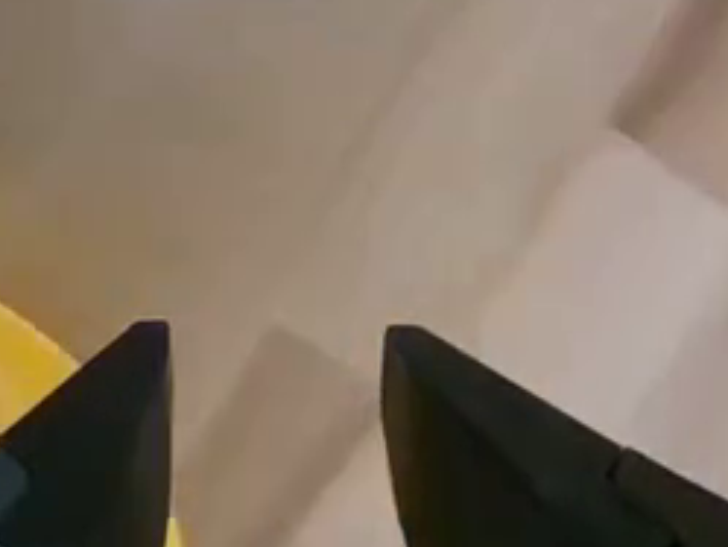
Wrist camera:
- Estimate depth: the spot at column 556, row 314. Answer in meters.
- Around 0.212m
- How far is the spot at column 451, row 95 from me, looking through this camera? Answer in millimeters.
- Around 192mm
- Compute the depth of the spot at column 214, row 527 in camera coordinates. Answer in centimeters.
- Around 19.3cm
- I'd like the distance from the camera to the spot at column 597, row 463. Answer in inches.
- Around 3.1in
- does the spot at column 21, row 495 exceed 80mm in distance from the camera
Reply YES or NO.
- NO
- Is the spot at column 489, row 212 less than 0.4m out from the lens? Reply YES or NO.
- YES
